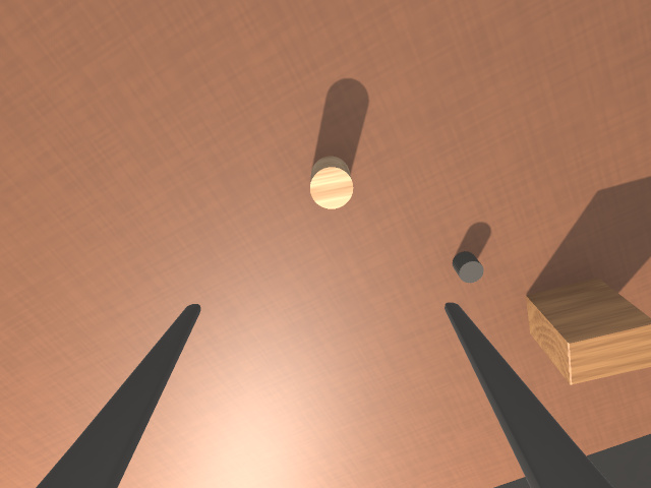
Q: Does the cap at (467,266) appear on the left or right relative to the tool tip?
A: Right.
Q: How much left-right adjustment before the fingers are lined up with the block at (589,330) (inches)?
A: 7 inches to the right.
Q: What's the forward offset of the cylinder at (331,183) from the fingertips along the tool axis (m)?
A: 0.11 meters.
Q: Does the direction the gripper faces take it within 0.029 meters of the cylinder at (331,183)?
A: Yes.
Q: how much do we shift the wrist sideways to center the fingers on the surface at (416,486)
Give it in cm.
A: 9 centimeters to the right.
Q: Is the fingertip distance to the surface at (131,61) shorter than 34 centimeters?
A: Yes.
